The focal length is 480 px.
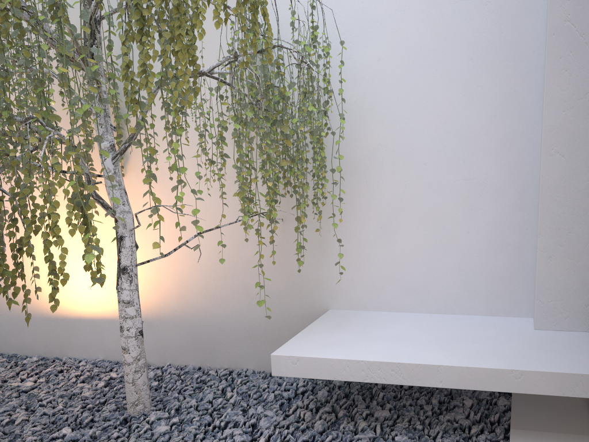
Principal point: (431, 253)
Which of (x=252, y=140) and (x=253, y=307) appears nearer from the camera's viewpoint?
(x=252, y=140)

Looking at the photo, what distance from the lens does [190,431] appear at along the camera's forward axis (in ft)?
7.54

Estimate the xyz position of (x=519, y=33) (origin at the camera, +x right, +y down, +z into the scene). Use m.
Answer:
(0.42, -1.08, 2.37)

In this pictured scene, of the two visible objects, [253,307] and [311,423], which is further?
[253,307]

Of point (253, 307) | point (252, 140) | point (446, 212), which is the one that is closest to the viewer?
point (252, 140)

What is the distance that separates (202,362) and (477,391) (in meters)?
1.74

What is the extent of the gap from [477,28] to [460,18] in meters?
0.10

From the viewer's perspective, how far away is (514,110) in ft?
8.00

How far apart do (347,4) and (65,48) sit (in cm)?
138

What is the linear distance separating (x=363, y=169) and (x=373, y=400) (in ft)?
4.11

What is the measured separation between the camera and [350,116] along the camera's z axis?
2.60 meters

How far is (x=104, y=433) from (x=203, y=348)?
78 cm

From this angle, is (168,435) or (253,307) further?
(253,307)

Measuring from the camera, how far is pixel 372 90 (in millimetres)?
2551

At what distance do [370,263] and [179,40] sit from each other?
1478 millimetres

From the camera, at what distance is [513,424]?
228 cm

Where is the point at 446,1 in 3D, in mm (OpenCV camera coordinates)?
(53, -1254, 2405)

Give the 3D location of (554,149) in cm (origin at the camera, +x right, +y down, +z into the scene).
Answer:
(57, -49, 226)

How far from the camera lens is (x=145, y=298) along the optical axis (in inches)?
120

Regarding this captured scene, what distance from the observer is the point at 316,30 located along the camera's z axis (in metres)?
2.20

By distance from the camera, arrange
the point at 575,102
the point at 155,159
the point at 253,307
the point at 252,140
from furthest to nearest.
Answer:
the point at 253,307, the point at 575,102, the point at 252,140, the point at 155,159

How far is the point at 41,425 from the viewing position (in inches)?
94.6

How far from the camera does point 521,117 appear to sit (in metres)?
2.44
